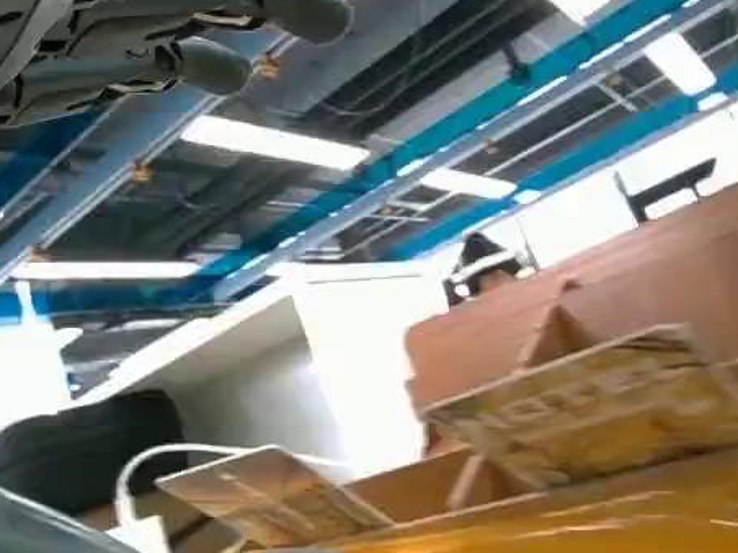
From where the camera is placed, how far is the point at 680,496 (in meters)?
0.160

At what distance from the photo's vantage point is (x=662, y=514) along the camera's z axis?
163mm

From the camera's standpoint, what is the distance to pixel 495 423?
6.96 inches

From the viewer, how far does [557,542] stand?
17.7 cm

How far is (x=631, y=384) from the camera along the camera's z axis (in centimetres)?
15.9

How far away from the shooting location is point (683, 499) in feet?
0.525

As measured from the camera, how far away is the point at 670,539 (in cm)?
16.2

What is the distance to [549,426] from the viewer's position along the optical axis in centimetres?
17.3

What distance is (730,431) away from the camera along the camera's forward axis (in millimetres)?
159
